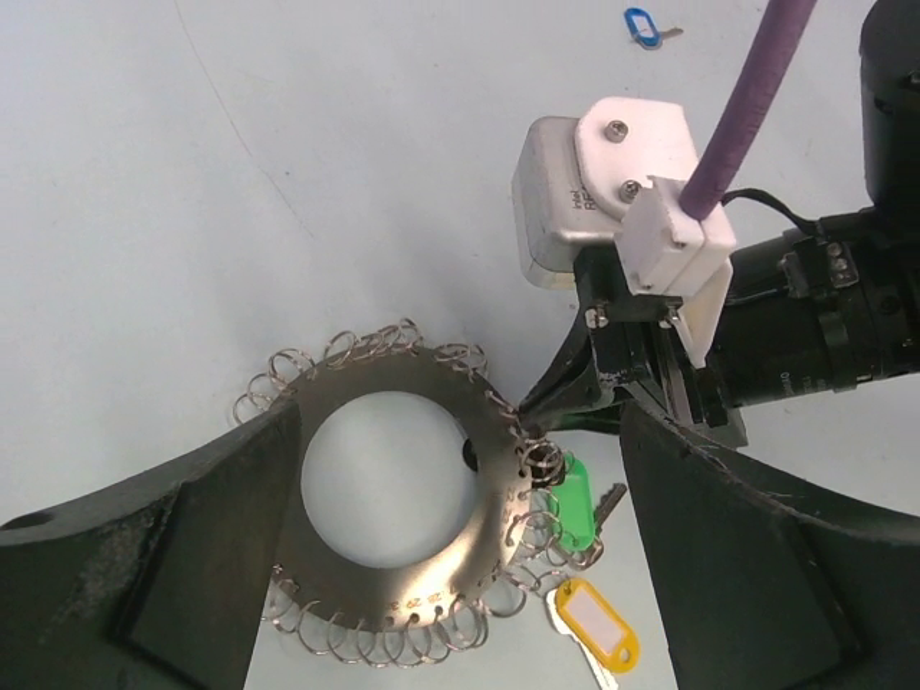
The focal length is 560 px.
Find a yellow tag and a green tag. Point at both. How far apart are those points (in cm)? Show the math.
Yellow tag: pixel (585, 611), depth ≈ 27.0 cm
Green tag: pixel (572, 495), depth ≈ 29.4 cm
Difference in the image plane ≈ 5.1 cm
Depth difference = 29.4 − 27.0 = 2.4 cm
Straight-line distance = √(difference in the image plane² + depth difference²) = √(5.1² + 2.4²) = 5.6 cm
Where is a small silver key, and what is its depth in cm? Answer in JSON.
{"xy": [598, 669], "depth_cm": 26.2}
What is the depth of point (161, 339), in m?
0.29
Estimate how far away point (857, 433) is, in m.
0.34
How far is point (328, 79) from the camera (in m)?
0.40
